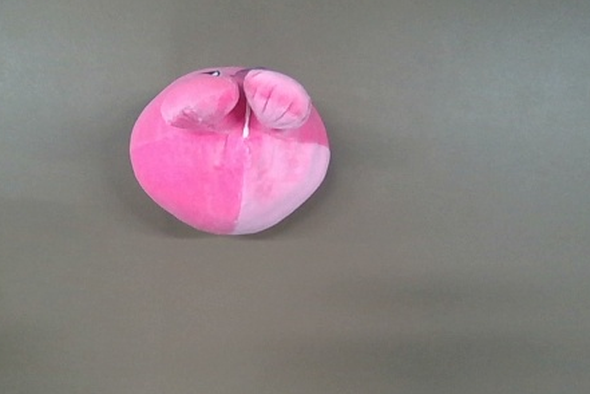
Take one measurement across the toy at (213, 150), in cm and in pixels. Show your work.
Physical size ≈ 18.1 cm
Edges: (130, 150), (328, 150)
Size in the image = 328 - 130 = 198 px
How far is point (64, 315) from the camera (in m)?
0.581
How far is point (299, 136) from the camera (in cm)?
44.0
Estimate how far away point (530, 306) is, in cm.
59.6
